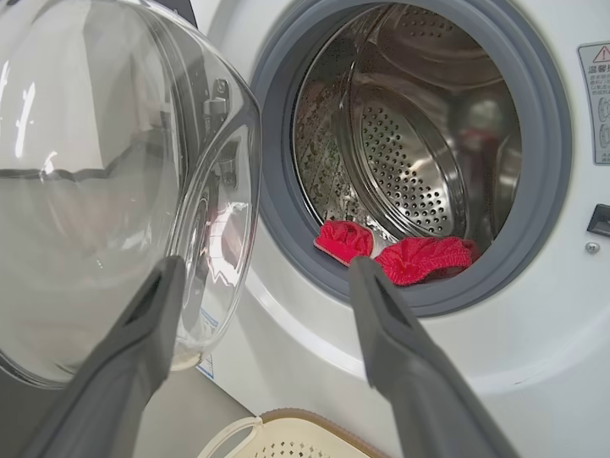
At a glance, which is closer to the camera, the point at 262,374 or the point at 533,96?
the point at 533,96

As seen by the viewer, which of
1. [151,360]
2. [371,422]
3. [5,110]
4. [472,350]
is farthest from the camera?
[371,422]

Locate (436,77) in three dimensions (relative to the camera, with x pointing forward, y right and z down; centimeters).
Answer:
(71.3, 21.3, -24.9)

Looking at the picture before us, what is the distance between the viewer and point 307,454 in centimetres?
55.0

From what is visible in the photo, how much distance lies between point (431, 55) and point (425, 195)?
0.24 m

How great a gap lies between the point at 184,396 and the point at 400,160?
23.25 inches

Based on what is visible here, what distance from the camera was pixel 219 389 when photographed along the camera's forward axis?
2.433 feet

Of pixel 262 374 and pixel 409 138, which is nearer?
pixel 262 374

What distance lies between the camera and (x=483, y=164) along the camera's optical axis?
71.0 centimetres

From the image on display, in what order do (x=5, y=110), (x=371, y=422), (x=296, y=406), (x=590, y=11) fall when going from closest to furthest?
1. (x=5, y=110)
2. (x=590, y=11)
3. (x=371, y=422)
4. (x=296, y=406)

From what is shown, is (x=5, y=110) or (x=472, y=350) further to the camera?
(x=472, y=350)

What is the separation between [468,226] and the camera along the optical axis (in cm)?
75.7

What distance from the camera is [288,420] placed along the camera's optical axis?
1.751 feet

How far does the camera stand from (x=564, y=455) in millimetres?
368

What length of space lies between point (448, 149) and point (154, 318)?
0.73 meters

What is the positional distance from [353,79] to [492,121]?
26.2cm

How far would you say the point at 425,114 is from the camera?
29.54 inches

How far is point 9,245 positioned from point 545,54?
36.1 cm

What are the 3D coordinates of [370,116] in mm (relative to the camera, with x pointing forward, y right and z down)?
(823, 122, -217)

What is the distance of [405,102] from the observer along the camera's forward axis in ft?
2.51

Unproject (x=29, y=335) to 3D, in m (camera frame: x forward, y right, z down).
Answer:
(0.201, -0.145, 0.056)

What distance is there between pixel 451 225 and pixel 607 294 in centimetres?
45.4

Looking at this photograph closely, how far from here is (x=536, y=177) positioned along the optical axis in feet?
1.09
